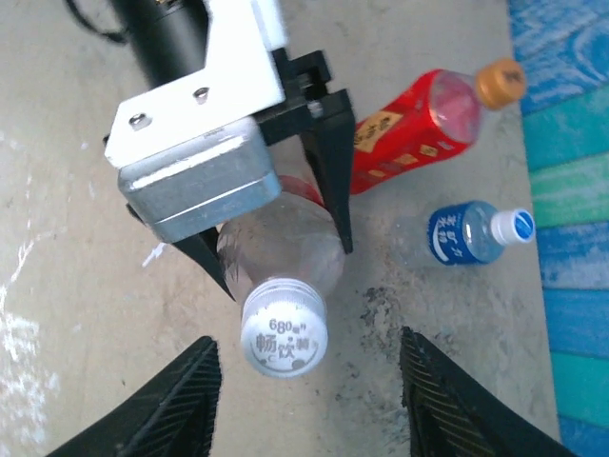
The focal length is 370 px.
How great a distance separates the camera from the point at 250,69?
0.098m

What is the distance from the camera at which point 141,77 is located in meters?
0.351

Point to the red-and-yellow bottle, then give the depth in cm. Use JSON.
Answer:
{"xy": [404, 133], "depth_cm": 29.8}

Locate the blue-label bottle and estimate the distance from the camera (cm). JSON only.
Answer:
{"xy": [464, 232], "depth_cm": 34.7}

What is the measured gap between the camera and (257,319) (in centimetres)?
12.1

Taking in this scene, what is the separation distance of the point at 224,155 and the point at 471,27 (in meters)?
0.627

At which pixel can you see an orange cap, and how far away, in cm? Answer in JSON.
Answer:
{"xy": [500, 84], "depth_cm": 23.9}

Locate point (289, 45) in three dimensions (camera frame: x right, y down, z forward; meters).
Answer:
(-0.017, -0.209, 0.429)

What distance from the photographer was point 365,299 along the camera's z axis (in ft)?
1.406

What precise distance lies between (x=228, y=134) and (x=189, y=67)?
74mm

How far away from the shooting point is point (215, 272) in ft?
0.624

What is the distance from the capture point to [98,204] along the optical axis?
32.2 cm

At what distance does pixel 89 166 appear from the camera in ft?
1.060

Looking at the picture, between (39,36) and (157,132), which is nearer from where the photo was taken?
(157,132)

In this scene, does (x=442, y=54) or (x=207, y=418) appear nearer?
(x=207, y=418)

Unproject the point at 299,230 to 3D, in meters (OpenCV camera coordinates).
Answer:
(-0.003, 0.002, 0.186)

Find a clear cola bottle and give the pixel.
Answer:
(281, 246)

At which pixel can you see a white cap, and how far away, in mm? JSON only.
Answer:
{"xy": [283, 328], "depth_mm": 122}

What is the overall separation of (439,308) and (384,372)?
0.112m

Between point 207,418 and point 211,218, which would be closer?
point 207,418

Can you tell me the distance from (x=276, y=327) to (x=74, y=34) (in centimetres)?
35.3

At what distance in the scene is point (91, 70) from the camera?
1.093 feet
